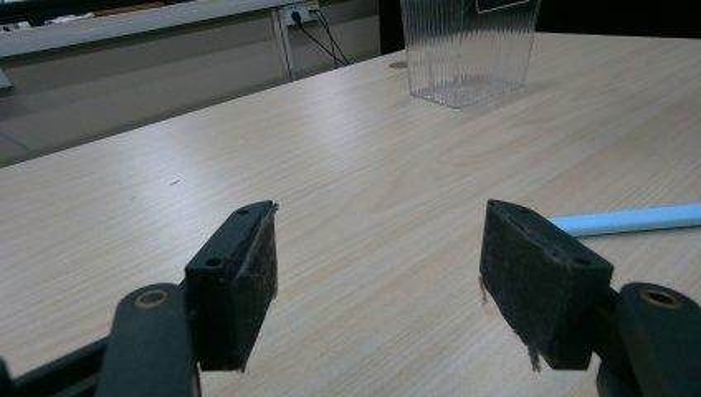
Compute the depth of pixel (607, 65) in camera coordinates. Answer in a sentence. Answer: I'd estimate 15.9 in.
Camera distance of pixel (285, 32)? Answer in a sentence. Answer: That's 60.5 in.
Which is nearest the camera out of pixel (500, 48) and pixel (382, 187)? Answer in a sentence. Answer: Pixel (382, 187) is closer to the camera.
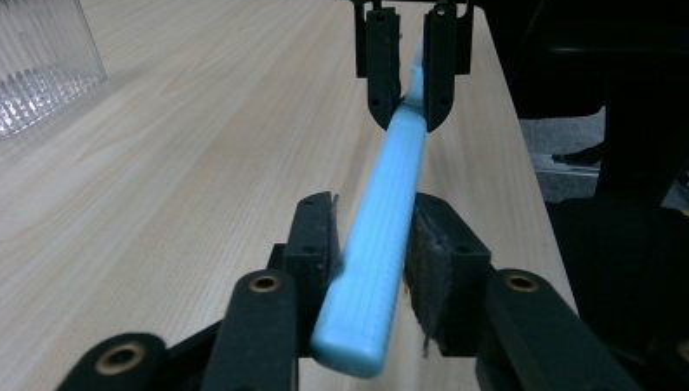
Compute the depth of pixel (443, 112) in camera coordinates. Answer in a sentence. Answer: I'd estimate 5.2 in.
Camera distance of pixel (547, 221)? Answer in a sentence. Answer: That's 7.0 in.
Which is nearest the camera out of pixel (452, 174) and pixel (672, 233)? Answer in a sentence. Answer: Pixel (452, 174) is closer to the camera.
